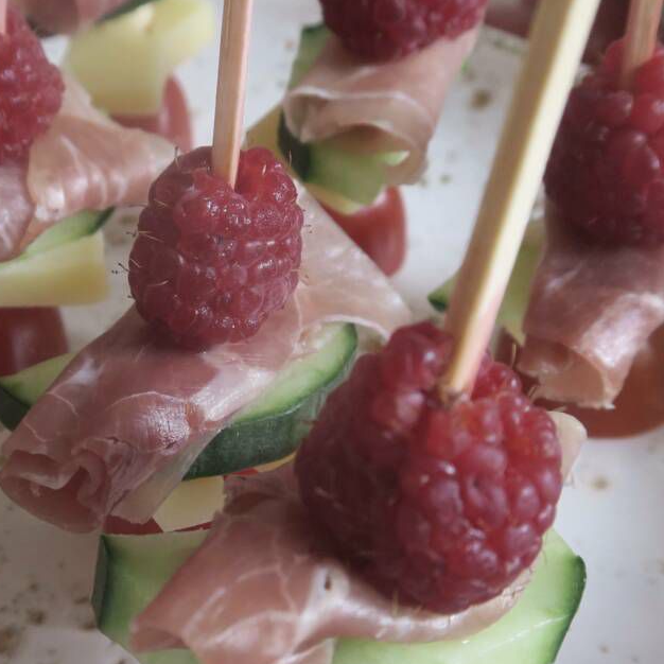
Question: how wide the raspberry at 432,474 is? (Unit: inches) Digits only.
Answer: 0.7

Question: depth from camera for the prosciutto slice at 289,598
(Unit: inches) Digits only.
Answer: 5.0

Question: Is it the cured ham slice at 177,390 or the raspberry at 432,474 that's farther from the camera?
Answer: cured ham slice

